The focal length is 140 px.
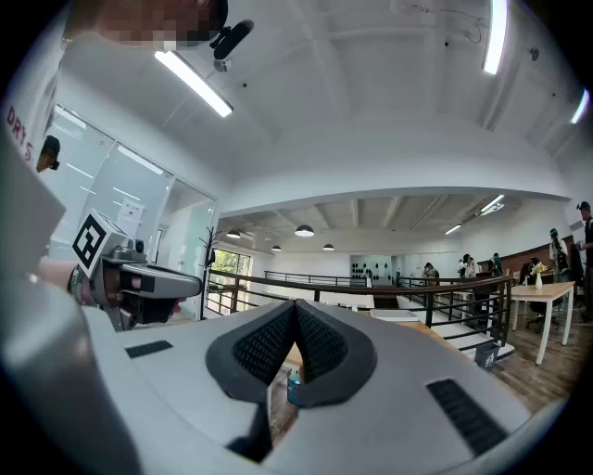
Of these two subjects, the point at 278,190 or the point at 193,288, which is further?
the point at 278,190

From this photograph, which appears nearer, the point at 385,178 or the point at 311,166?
the point at 385,178

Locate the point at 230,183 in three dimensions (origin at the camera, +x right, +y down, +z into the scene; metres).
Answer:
(-1.527, -1.178, 2.889)

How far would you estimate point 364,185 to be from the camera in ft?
5.236

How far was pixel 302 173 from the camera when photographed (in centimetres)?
209.4

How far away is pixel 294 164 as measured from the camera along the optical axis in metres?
2.240

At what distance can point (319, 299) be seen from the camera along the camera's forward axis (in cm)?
155.8

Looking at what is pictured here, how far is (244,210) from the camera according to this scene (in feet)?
8.000

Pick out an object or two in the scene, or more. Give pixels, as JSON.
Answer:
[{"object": "window", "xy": [228, 262]}]

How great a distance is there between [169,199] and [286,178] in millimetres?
1983

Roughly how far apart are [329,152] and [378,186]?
3.265 feet

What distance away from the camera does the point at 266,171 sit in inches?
98.53

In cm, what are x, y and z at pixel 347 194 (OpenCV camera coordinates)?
(63.9, -52.3, 169.9)

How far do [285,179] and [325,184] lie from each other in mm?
710

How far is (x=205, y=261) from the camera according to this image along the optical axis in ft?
7.023

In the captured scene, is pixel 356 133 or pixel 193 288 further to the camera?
pixel 356 133

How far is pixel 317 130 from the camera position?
7.341ft

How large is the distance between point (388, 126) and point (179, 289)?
111.85 inches
